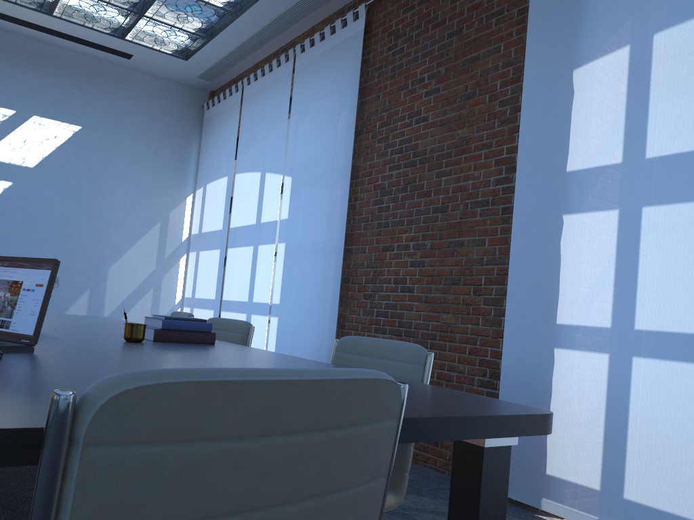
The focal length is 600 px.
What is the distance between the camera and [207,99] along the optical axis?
8517mm

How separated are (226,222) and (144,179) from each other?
1.54 meters

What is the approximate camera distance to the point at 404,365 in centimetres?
222

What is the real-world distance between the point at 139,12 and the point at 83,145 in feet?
6.58

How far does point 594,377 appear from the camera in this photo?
3.15m

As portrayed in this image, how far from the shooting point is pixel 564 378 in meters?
3.29

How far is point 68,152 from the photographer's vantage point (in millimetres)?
7477

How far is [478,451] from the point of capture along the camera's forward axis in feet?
4.73

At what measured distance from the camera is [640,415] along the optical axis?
2933mm

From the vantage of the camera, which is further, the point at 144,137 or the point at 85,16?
the point at 144,137

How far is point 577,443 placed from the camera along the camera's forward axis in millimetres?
3191

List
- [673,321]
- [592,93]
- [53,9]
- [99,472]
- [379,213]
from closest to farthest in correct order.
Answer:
[99,472] < [673,321] < [592,93] < [379,213] < [53,9]

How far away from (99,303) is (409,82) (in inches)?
198

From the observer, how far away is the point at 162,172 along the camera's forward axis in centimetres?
816

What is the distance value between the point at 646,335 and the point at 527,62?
1852mm

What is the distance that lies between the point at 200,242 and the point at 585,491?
6038 millimetres

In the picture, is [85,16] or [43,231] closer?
[85,16]

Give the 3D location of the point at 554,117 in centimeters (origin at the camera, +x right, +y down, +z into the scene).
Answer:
(122, -98, 354)

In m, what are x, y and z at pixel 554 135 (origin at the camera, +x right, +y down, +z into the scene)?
(1.22, -0.87, 3.52)

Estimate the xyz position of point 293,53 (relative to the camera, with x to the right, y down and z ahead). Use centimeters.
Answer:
(-57, -246, 639)

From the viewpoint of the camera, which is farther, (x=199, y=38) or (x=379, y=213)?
(x=199, y=38)

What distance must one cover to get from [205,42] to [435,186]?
157 inches

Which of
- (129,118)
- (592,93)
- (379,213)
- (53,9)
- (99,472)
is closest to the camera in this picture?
(99,472)
